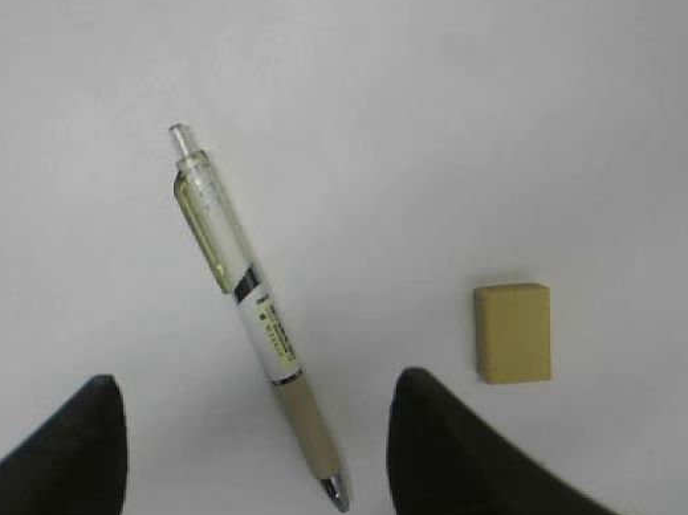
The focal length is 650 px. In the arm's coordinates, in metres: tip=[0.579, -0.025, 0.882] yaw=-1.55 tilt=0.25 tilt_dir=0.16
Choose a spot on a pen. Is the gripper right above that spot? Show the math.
Pen: pixel (200, 193)
Where the gripper would land: (264, 310)
Error right in the picture ≈ -0.021 m
Error up in the picture ≈ 0.038 m
Picture right, in the arm's axes = (cos(yaw), sin(yaw)) = (cos(-1.55), sin(-1.55)) = (0.021, -1.000)
Picture up, in the arm's axes = (-sin(yaw), cos(yaw)) = (1.000, 0.021)
Move = error right × picture right + error up × picture up = -0.021 × (0.021, -1.000) + 0.038 × (1.000, 0.021) = (0.038, 0.022) m
Target = tip + move = (0.579, -0.025) + (0.038, 0.022) = (0.617, -0.003) m
Length of the move = √(0.038² + 0.022²) = 0.044 m
Lined up (within 0.02 m)? 0.044 ≥ 0.02, so no
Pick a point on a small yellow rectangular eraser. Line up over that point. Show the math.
Small yellow rectangular eraser: pixel (512, 313)
Where the gripper would land: (264, 310)
Error right in the picture ≈ 0.080 m
Error up in the picture ≈ 0.001 m
Picture right, in the arm's axes = (cos(yaw), sin(yaw)) = (cos(-1.55), sin(-1.55)) = (0.021, -1.000)
Picture up, in the arm's axes = (-sin(yaw), cos(yaw)) = (1.000, 0.021)
Move = error right × picture right + error up × picture up = 0.080 × (0.021, -1.000) + 0.001 × (1.000, 0.021) = (0.003, -0.080) m
Target = tip + move = (0.579, -0.025) + (0.003, -0.080) = (0.582, -0.105) m
Length of the move = √(0.003² + (-0.080)²) = 0.080 m
Lined up to begin with (within 0.02 m)? 0.080 ≥ 0.02, so no
